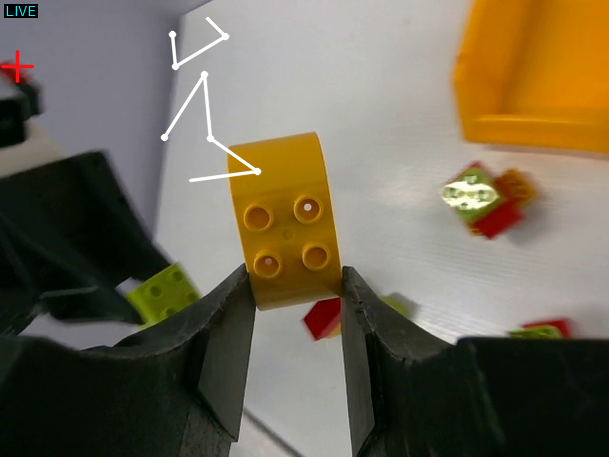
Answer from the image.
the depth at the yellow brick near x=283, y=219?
12.7 cm
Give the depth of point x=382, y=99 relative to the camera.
42.4 cm
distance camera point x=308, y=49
50.9 cm
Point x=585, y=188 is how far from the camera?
29.3 cm
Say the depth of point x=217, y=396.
8.7 cm
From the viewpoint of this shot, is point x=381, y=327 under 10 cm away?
Yep
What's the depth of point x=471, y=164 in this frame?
35.4 cm
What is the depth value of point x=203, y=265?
66.4 cm
